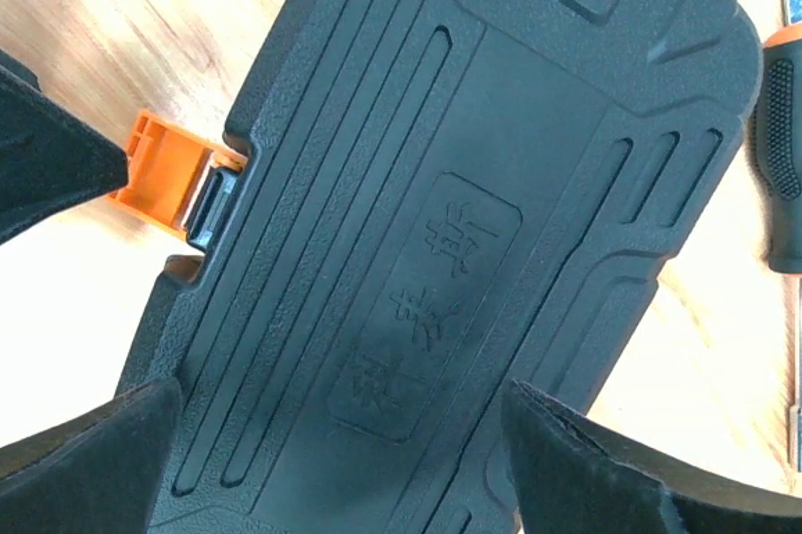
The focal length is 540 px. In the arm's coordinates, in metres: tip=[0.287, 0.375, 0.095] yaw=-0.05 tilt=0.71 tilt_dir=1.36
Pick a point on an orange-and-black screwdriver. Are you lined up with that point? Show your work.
Orange-and-black screwdriver: pixel (783, 107)
Where the gripper would land if lowered straight down: (334, 384)
Error right in the image ~ 0.178 m
Error up in the image ~ 0.092 m
Image right, in the arm's axes = (cos(yaw), sin(yaw)) = (cos(-0.05), sin(-0.05)) = (0.999, -0.050)
Image up, in the arm's axes = (-sin(yaw), cos(yaw)) = (0.050, 0.999)
Move = error right * image right + error up * image up = 0.178 * (0.999, -0.050) + 0.092 * (0.050, 0.999) = (0.182, 0.083) m
New position = tip + move = (0.287, 0.375) + (0.182, 0.083) = (0.469, 0.458) m
Distance to move = sqrt(0.182**2 + 0.083**2) = 0.200 m
Lined up (within 0.02 m)? 0.200 >= 0.02, so no
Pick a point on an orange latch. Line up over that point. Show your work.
Orange latch: pixel (168, 160)
Where the gripper would land if lowered straight down: (334, 384)
Error right in the image ~ -0.055 m
Error up in the image ~ 0.069 m
Image right, in the arm's axes = (cos(yaw), sin(yaw)) = (cos(-0.05), sin(-0.05)) = (0.999, -0.050)
Image up, in the arm's axes = (-sin(yaw), cos(yaw)) = (0.050, 0.999)
Move = error right * image right + error up * image up = -0.055 * (0.999, -0.050) + 0.069 * (0.050, 0.999) = (-0.051, 0.072) m
New position = tip + move = (0.287, 0.375) + (-0.051, 0.072) = (0.236, 0.447) m
Distance to move = sqrt((-0.051)**2 + 0.072**2) = 0.088 m
Lined up to begin with (within 0.02 m)? 0.088 >= 0.02, so no
